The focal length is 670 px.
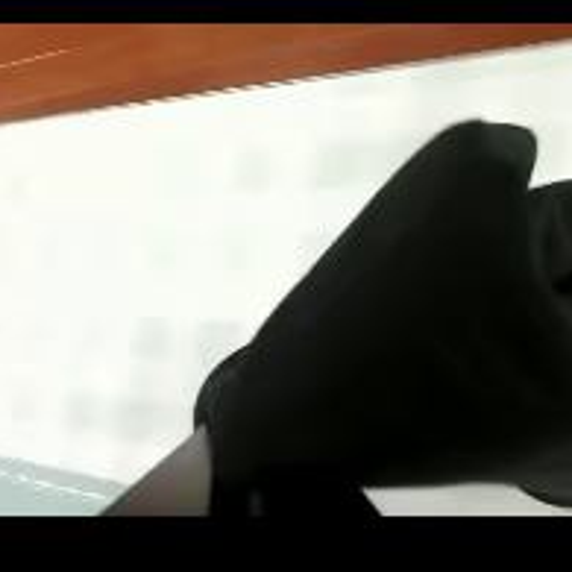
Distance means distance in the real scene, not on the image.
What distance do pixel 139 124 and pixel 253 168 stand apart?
161 mm

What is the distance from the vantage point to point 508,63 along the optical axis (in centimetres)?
52.7

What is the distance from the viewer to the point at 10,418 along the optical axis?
0.726 metres

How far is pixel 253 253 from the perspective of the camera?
0.604m

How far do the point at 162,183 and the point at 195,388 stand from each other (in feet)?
0.694

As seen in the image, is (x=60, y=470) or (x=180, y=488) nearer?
(x=180, y=488)

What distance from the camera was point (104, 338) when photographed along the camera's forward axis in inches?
26.65

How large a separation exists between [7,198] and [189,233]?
0.287 m

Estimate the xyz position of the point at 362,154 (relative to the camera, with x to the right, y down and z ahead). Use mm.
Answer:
(62, -109, 567)

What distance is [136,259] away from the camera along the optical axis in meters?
0.672

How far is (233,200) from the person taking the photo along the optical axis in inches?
24.63

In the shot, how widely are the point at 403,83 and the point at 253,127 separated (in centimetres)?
14.0

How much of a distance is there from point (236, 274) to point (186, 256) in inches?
2.45

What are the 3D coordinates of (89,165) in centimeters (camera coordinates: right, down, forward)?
(-21.6, -13.3, 73.0)

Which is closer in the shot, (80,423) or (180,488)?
(180,488)

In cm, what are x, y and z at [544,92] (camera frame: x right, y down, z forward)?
(18.7, -14.1, 51.6)

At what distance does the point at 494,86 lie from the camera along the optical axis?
1.738ft

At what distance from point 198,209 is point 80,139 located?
7.78 inches

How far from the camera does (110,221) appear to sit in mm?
700

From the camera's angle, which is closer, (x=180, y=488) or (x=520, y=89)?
(x=180, y=488)

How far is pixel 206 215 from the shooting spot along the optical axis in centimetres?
63.8
